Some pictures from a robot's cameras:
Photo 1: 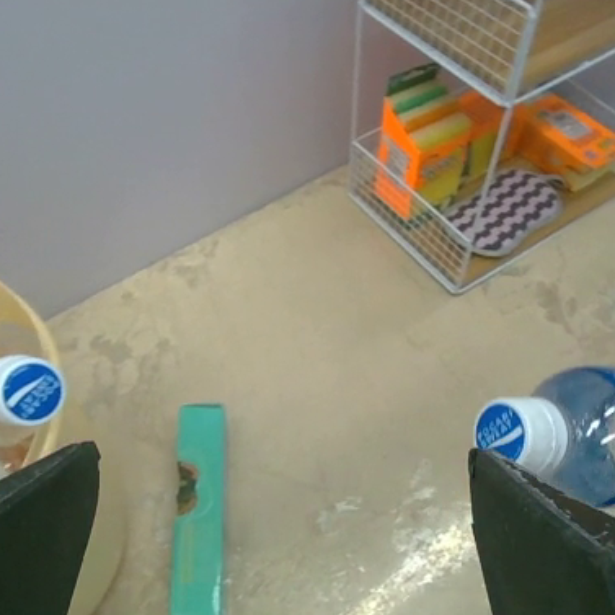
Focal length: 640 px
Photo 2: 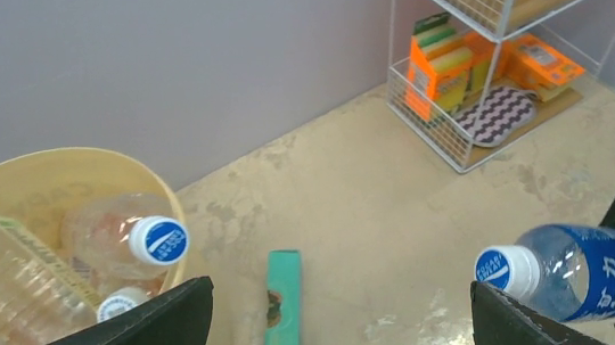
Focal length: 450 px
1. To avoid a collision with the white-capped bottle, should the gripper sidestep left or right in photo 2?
Left.
